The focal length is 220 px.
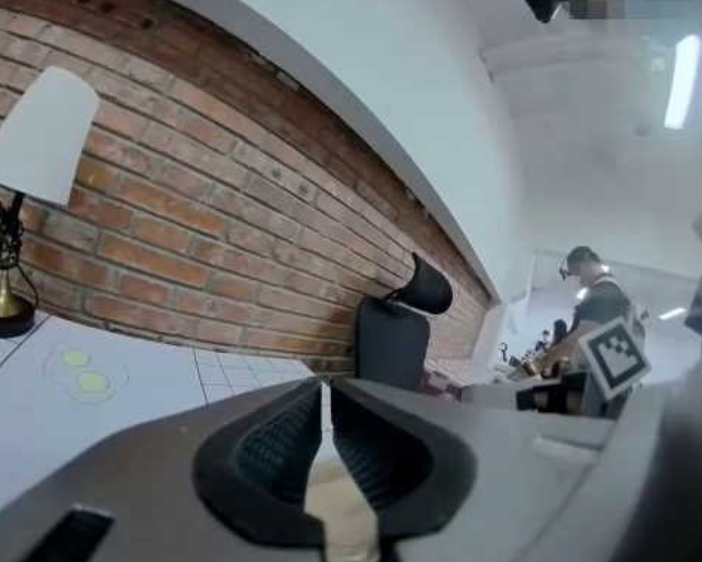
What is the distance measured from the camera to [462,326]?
174.6 cm

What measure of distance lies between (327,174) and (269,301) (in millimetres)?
388

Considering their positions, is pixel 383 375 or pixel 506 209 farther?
pixel 506 209

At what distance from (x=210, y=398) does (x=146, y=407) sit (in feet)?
0.34

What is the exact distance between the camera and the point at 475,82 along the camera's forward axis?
37.93 inches

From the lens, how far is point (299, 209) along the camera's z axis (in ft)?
1.82

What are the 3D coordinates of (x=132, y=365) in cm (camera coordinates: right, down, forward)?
(-34.7, 14.5, 25.4)

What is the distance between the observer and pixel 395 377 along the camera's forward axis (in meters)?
0.74

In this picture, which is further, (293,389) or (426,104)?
(426,104)

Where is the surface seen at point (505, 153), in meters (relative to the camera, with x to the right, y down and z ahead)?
(1.233, -0.969, 1.456)

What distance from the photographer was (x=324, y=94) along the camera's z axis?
1.481ft

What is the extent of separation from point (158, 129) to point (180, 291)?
340 millimetres

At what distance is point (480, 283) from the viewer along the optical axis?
6.149 ft

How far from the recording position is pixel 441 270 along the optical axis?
1.23m

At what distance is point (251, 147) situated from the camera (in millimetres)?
431

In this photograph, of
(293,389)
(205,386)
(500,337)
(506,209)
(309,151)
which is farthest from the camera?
(500,337)

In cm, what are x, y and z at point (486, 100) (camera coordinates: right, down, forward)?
(89.7, -112.4, 109.3)

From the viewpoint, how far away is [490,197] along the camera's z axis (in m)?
1.25

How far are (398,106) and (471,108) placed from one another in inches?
28.47

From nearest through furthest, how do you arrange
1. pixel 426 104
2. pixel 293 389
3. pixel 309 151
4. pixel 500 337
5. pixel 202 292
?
pixel 293 389 → pixel 202 292 → pixel 309 151 → pixel 426 104 → pixel 500 337

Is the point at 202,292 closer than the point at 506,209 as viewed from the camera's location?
Yes

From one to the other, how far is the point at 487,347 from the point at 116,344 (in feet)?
9.11

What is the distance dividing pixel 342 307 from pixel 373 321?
0.12 metres
